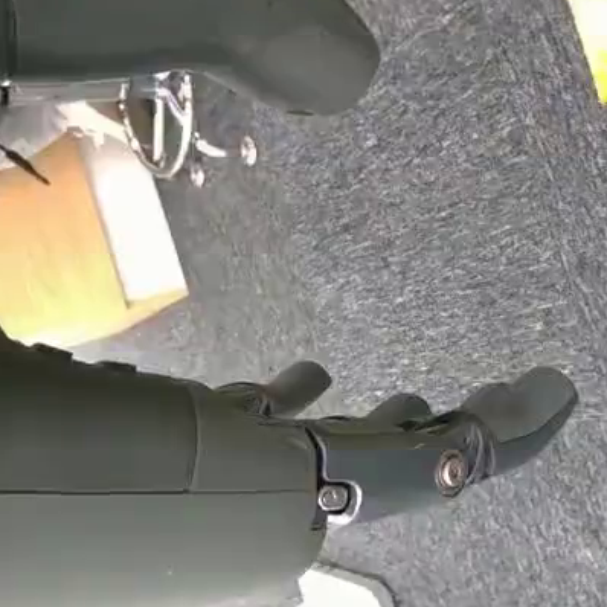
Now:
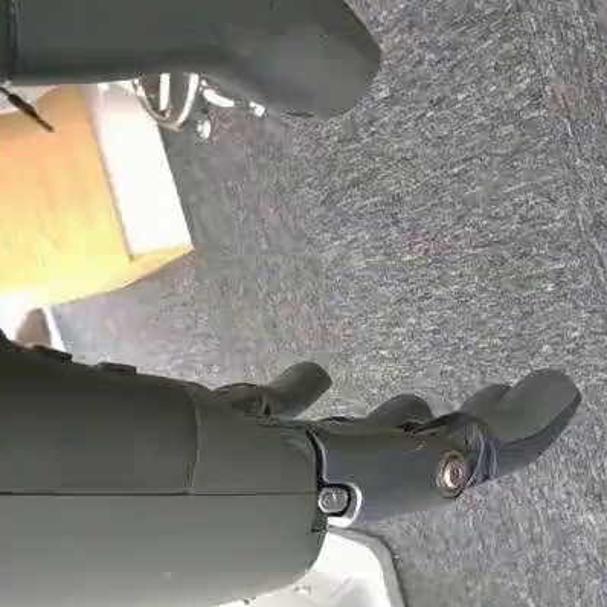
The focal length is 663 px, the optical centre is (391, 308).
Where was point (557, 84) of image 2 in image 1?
[537, 131]
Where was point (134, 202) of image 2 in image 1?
[130, 249]
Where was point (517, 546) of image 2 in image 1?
[517, 585]
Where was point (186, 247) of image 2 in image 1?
[182, 293]
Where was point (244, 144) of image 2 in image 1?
[237, 191]
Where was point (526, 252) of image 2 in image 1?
[514, 293]
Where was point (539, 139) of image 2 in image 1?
[521, 184]
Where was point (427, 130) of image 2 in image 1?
[414, 176]
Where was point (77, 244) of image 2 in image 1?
[73, 293]
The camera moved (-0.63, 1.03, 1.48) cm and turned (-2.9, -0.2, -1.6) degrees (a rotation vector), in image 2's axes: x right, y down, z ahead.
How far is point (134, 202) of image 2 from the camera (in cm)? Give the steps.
Same point in image 1: (130, 249)
Lens distortion: small
With the camera's turn undone = (130, 249) rotated by (2.9, 0.2, 1.6) degrees = (133, 208)
Shift in y = 208 - 202 = 6 px, too small to triangulate
Estimated depth ≈ 126.2 cm
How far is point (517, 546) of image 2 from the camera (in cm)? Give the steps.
Same point in image 1: (517, 585)
Lens distortion: small
With the camera's turn undone = (517, 585) rotated by (2.9, 0.2, 1.6) degrees = (510, 550)
Shift in x = 510 - 517 = -7 px, too small to triangulate
Estimated depth ≈ 85.6 cm
